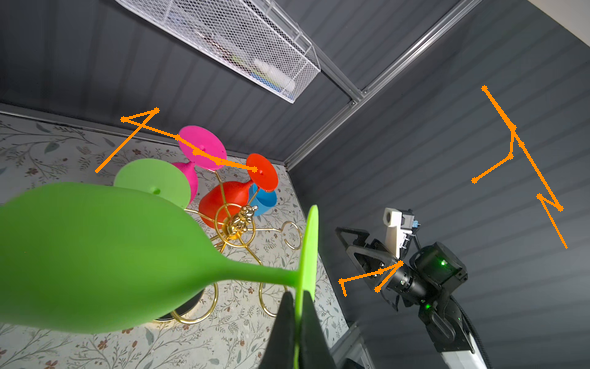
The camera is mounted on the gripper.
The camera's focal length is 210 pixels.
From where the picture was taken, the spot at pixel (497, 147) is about 0.594 m away.
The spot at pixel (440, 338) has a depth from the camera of 0.378 m.
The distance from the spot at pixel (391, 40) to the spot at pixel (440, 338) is 0.771 m.
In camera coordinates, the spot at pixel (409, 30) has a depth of 0.672 m.
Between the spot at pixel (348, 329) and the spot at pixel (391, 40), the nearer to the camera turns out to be the spot at pixel (391, 40).
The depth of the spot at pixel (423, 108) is 0.722 m.
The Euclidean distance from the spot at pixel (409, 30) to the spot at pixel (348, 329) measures 1.004 m.
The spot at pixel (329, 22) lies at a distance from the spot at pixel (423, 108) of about 0.425 m.
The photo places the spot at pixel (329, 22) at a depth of 0.549 m.
